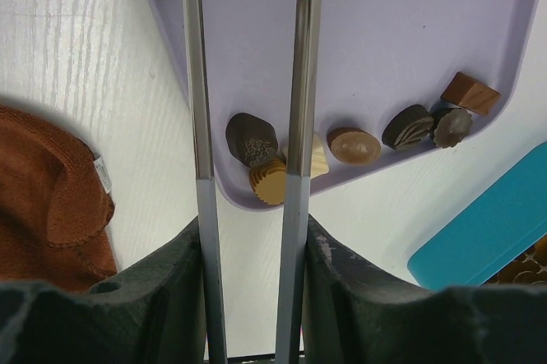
1. If the lilac tray seen at column 419, row 25 were slid straight up to the top edge of the photo, would it still be in the right half?
(A) no
(B) yes
(B)
2. To centre the reddish-brown cloth seen at column 10, row 204, which direction would be productive to pan, right or left?
(A) right
(B) left
(B)
